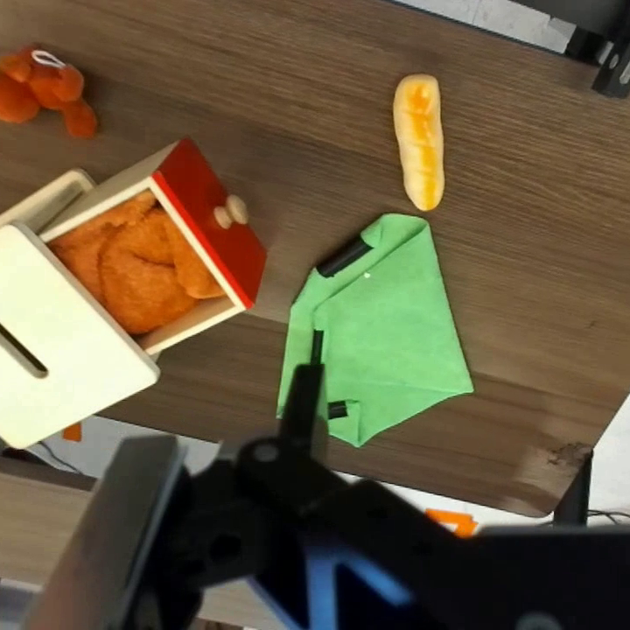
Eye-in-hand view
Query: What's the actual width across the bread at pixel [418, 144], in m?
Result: About 0.03m
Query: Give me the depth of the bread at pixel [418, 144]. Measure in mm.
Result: About 465mm
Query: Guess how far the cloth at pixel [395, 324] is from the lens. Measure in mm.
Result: About 578mm
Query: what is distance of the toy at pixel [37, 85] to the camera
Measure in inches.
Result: About 18in
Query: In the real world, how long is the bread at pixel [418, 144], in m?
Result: About 0.10m
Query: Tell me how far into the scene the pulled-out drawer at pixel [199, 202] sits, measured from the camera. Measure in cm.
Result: About 46cm
